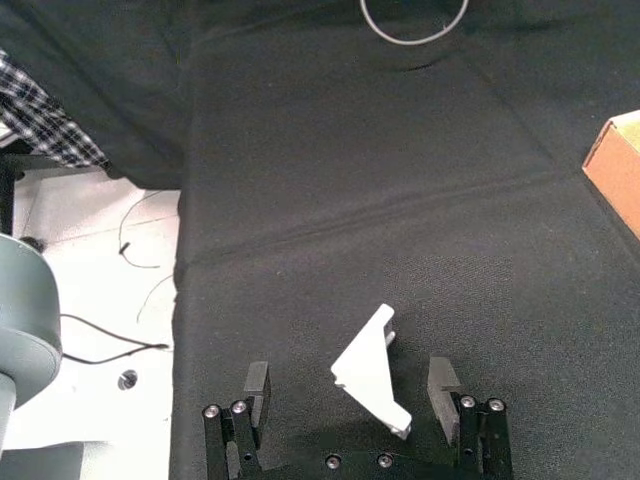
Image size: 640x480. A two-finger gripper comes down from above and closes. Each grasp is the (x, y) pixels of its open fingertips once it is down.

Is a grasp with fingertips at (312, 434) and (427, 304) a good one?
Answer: Yes

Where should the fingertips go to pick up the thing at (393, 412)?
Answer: [[316, 374], [412, 379]]

